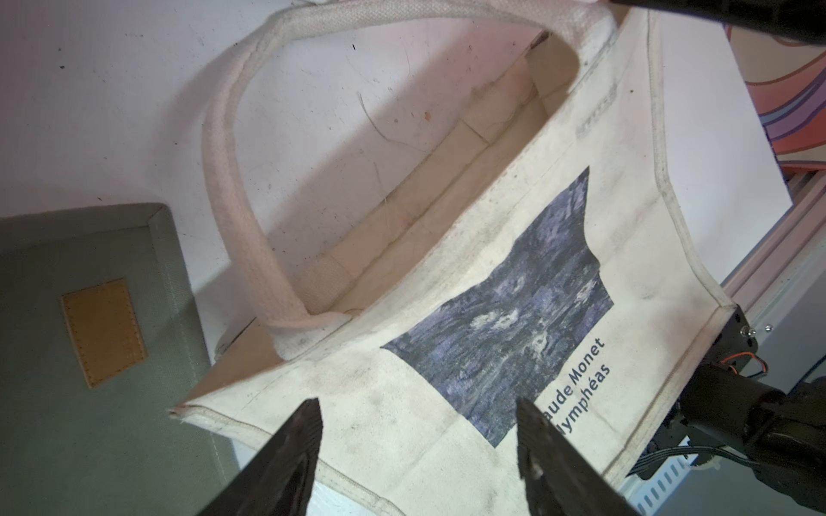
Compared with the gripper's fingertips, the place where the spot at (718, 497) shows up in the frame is lower.
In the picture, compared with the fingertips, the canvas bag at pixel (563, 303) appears higher.
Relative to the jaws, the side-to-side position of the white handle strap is 3.0 in right.
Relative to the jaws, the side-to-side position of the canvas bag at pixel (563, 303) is 5.5 in right.
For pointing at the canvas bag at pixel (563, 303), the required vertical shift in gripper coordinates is down.
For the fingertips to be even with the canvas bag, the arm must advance 6.2 in.
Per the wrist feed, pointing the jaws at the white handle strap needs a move up.
